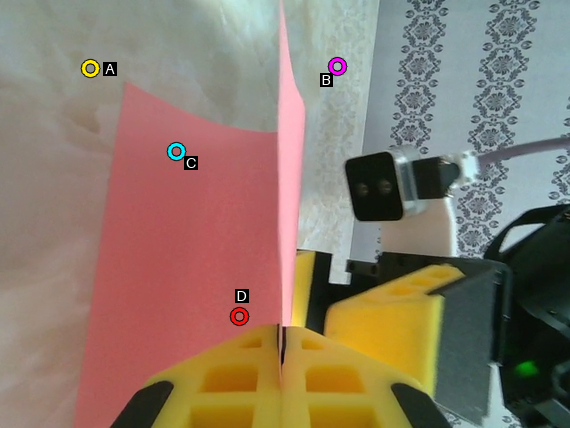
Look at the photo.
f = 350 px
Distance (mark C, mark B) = 11 inches
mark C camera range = 6 inches
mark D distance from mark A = 5 inches
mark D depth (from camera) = 8 inches
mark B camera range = 15 inches
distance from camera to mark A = 4 inches
